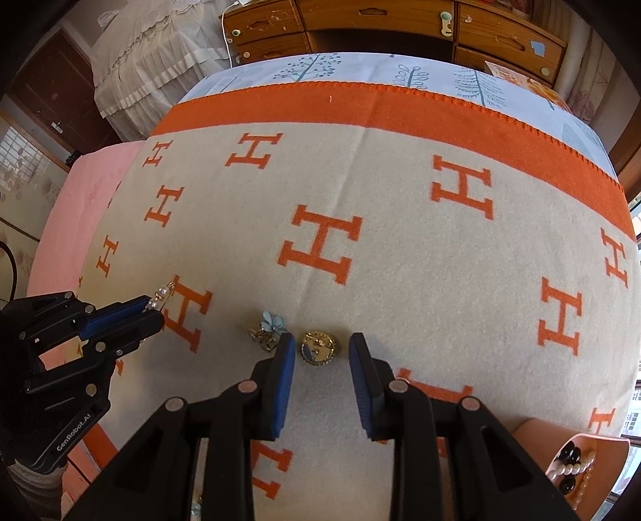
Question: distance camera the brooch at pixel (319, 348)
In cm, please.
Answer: 13 centimetres

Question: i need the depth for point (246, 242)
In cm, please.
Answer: 16 centimetres

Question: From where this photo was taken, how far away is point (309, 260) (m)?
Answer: 0.15 metres

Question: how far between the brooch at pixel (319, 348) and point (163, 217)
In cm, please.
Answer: 19 centimetres

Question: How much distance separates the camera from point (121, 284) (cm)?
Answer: 19 centimetres

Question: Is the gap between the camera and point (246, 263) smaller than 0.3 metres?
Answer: yes

